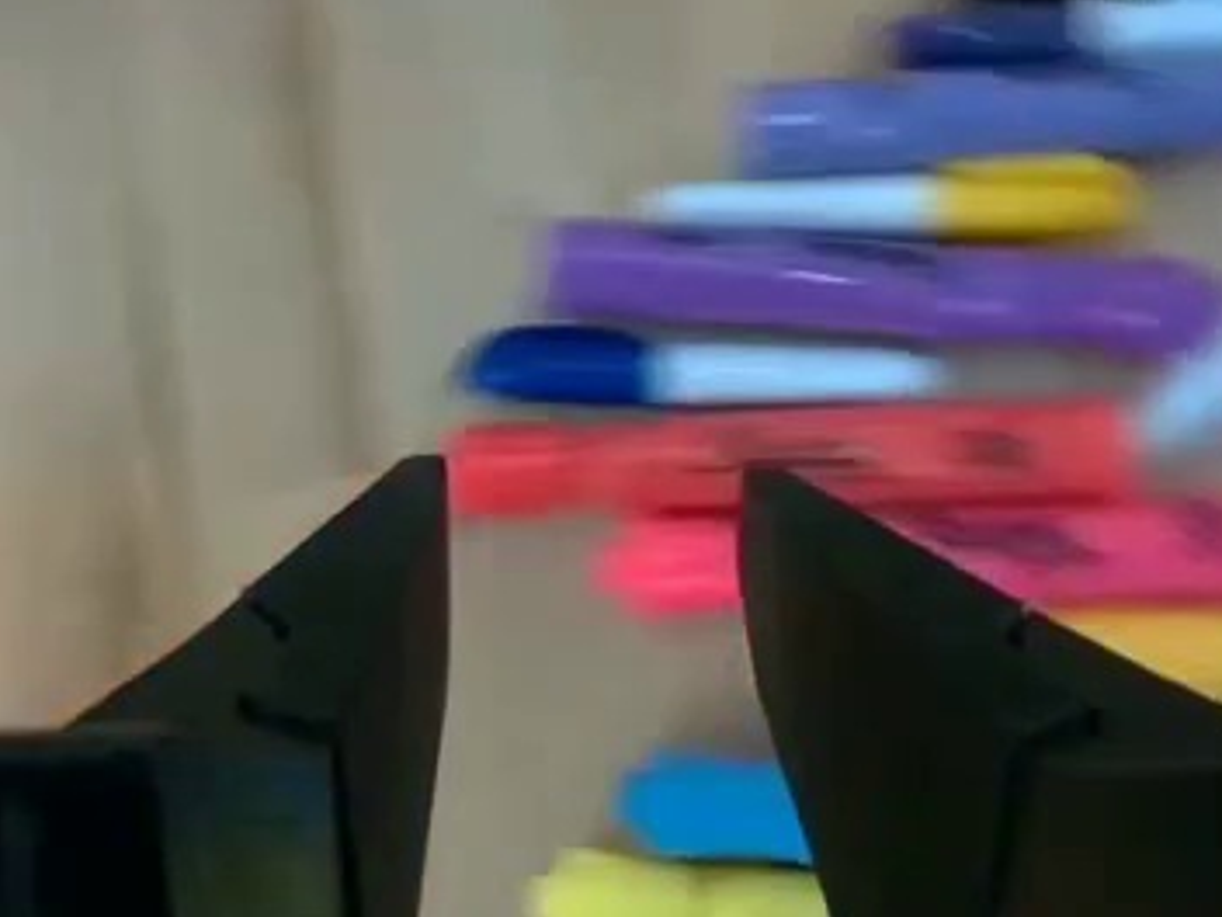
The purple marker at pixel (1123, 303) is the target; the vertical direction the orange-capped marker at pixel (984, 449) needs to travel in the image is up.
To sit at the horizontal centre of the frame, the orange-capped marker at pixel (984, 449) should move left.
